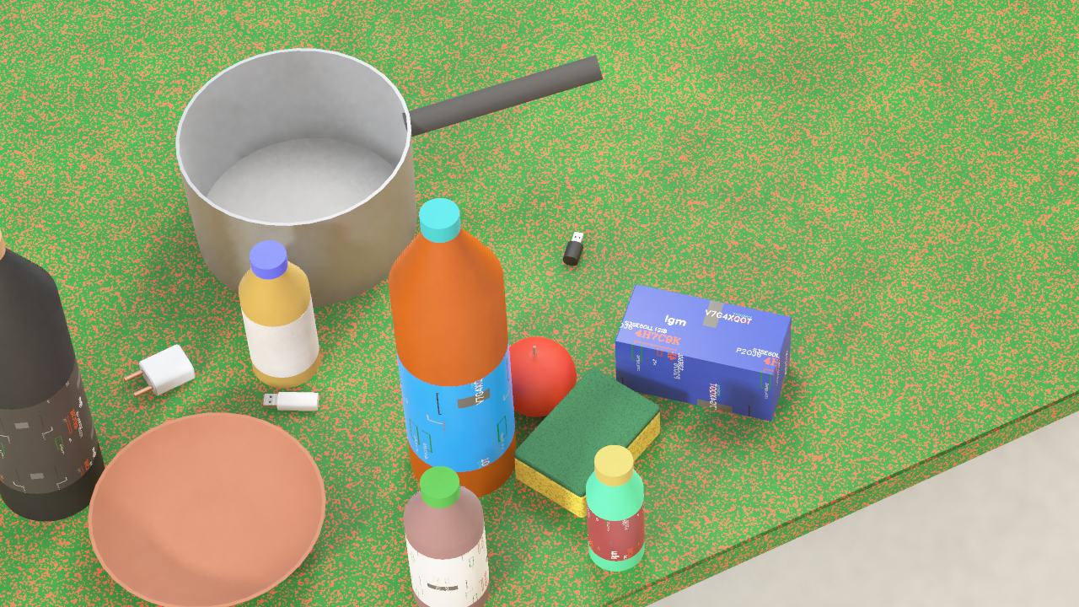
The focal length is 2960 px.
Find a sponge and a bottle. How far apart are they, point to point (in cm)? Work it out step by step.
Sponge: pixel (582, 435), depth ≈ 239.5 cm
Bottle: pixel (278, 318), depth ≈ 240.7 cm
Gap across the image ≈ 26.5 cm
Depth gap = 240.7 - 239.5 = 1.2 cm
Distance = sqrt(gap across the image^2 + depth gap^2) = sqrt(26.5^2 + 1.2^2) = 26.5 cm
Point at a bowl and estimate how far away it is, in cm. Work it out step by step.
Location: (206, 511)
Edges: (89, 509), (324, 509)
Apparent size = 324 - 89 = 235 px
True size ≈ 18.9 cm
Depth = focal length * true size / apparent size = 2960 * 18.9 / 235 = 238.1 cm
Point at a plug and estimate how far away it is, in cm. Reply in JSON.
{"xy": [573, 249], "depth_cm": 254.5}
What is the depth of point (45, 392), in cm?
228.3
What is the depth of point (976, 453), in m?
2.44
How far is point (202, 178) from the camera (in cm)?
259.1
